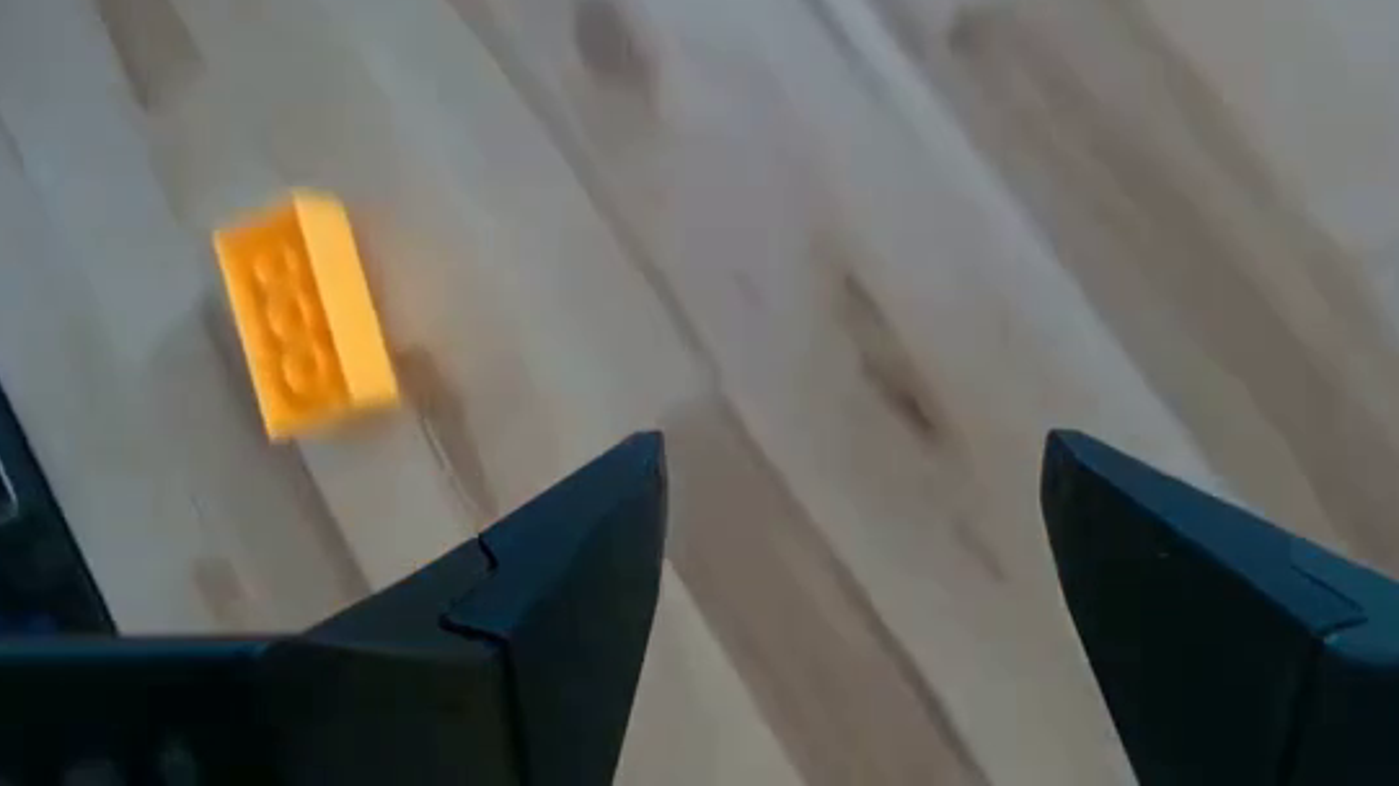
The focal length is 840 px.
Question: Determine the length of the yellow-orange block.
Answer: Somewhere around 0.064 m.

